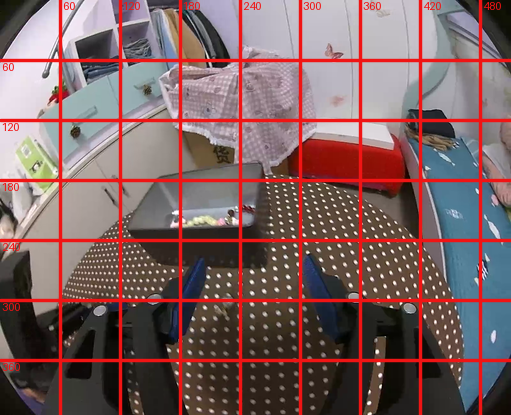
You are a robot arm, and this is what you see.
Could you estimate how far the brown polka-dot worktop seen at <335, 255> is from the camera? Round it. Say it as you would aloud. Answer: Nineteen centimetres.
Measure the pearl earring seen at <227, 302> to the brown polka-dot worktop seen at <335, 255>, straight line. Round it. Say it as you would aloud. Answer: Twelve centimetres.
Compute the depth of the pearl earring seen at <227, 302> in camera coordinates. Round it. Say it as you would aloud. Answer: Seventeen centimetres.
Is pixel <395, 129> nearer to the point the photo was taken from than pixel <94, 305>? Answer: No.
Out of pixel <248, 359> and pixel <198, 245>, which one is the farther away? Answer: Pixel <198, 245>.
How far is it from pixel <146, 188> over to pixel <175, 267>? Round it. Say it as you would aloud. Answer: Eighty centimetres.
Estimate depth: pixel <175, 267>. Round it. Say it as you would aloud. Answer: Twenty-two centimetres.
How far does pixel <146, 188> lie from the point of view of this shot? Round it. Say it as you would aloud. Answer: Eighty-six centimetres.
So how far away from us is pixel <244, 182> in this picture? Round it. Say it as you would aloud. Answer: Twenty-four centimetres.
